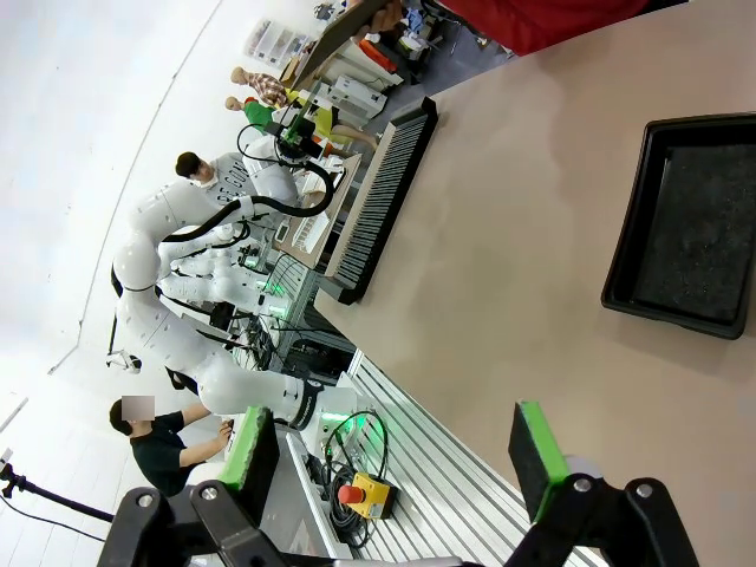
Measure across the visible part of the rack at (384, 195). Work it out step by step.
Real span: about 46.3 cm
Edges: (338, 300), (420, 101)
Span in the image = sqrt((420 - 338)^2 + (300 - 101)^2) = 215 px
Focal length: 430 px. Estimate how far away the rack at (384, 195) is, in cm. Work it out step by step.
Depth = focal length * real span / span in the image = 430 * 46.3 / 215 = 92.6 cm
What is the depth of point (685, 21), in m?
0.32
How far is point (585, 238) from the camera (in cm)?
40.5
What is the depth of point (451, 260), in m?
0.62
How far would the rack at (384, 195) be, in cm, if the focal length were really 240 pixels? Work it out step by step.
Depth = focal length * real span / span in the image = 240 * 46.3 / 215 = 51.7 cm
